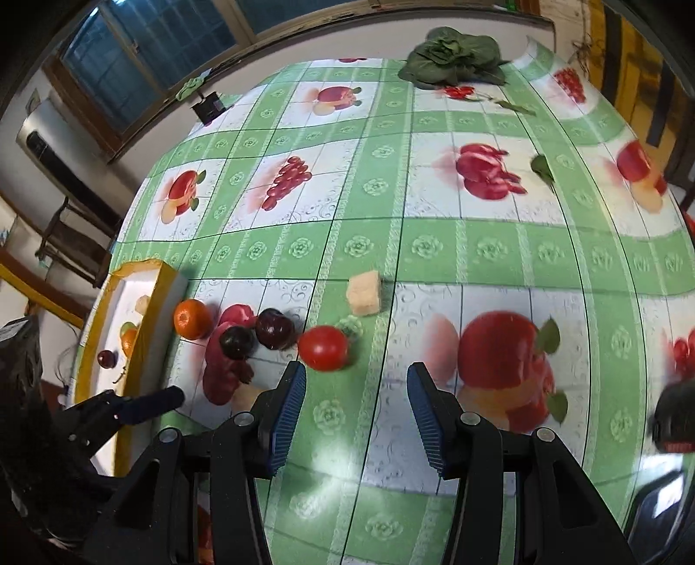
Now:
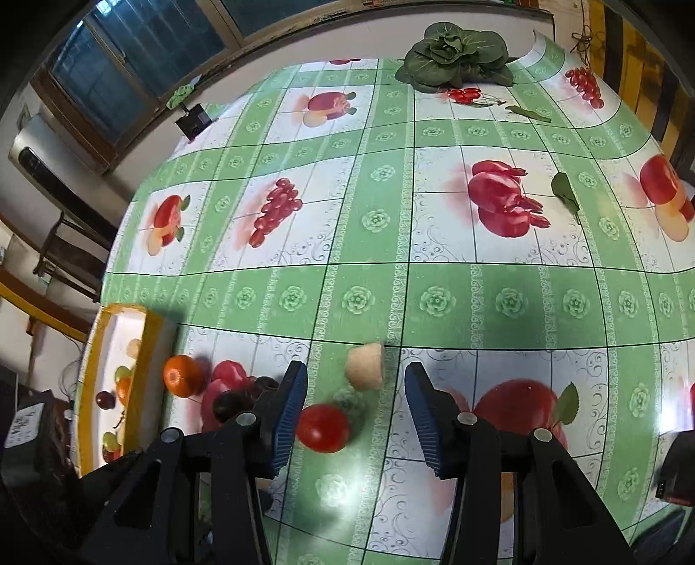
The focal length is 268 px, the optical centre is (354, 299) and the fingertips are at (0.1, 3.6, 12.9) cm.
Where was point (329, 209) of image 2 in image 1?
[335, 179]
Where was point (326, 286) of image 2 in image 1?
[331, 236]
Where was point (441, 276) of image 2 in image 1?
[430, 227]
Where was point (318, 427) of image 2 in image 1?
[321, 345]
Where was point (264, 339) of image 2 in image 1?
[273, 282]
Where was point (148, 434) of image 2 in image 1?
[151, 382]
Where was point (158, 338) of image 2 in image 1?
[169, 290]
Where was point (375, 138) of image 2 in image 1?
[377, 125]
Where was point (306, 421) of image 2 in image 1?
[309, 340]
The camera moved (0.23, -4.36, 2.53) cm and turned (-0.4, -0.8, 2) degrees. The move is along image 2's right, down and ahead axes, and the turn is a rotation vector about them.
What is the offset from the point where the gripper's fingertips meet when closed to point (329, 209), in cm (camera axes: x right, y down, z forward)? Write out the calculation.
In image 1: (335, 179)
Lens distortion: too large to triangulate
Depth ~ 22.6 cm
Right of the camera ~ -2.2 cm
Down from the camera ~ -7.9 cm
Offset = (right, down, depth) - fingertips = (-2.2, -7.9, 22.6) - (0.1, 3.6, 12.9) = (-2.3, -11.5, 9.7) cm
Is that point where the fingertips would close? no
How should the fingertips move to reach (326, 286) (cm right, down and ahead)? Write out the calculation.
In image 1: (331, 236)
Lens distortion: small
Without the rotation = (331, 236) rotated by (0.4, 0.8, -2) degrees = (333, 235)
Parallax in y = 235 - 286 = -51 px
Pixels from centre = 235 - 299 = -64 px
Depth = (focal length * move down - pixels from centre * move ahead) / parallax = (268 * (-4.36) - (-64) * 2.53) / (-51) = (-1168.48 - (-161.92)) / (-51) = -1006.56 / (-51) = 19.7 cm
Right of the camera = (x - centre x) * depth / focal length = (326 - 354) * 19.7 / 268 = -2.1 cm
Down from the camera = (y - centre y) * depth / focal length = (286 - 299) * 19.7 / 268 = -1.0 cm
Offset = (right, down, depth) - fingertips = (-2.1, -1.0, 19.7) - (0.1, 3.6, 12.9) = (-2.2, -4.6, 6.8) cm
Is that point where the fingertips would close? no
